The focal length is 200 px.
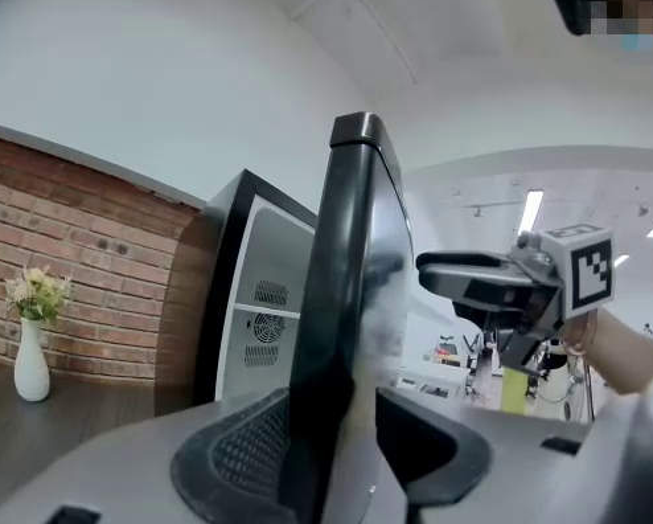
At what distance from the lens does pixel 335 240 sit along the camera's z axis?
10.7 cm

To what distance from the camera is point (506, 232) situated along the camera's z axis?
3.038m

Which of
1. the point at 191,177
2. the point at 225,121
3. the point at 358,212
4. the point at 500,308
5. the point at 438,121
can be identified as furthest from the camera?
the point at 438,121

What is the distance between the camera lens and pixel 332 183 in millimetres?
116

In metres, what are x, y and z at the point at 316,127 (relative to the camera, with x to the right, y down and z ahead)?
(-0.063, -0.826, 1.134)

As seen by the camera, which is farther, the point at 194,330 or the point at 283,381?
the point at 283,381

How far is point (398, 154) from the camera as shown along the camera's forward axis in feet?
4.610

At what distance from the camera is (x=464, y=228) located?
3.322m

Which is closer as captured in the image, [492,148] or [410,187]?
[492,148]

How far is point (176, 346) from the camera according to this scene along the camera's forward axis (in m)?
0.211

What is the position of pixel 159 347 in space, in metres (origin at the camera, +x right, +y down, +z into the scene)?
(-0.352, 0.166, 0.323)

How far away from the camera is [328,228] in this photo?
0.357ft

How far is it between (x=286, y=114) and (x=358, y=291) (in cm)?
120.5

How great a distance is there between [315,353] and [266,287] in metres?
0.383

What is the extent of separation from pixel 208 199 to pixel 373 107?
1896 millimetres

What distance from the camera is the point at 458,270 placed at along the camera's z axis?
154 millimetres

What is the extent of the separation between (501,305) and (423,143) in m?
1.554

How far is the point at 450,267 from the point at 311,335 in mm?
139

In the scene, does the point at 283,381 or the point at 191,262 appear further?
the point at 283,381

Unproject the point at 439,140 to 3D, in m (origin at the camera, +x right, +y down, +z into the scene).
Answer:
(0.769, -0.864, 1.197)

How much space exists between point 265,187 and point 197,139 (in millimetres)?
707

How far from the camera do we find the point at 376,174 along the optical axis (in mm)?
122

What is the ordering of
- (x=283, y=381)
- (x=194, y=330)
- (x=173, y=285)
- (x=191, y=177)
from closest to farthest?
(x=194, y=330)
(x=173, y=285)
(x=283, y=381)
(x=191, y=177)
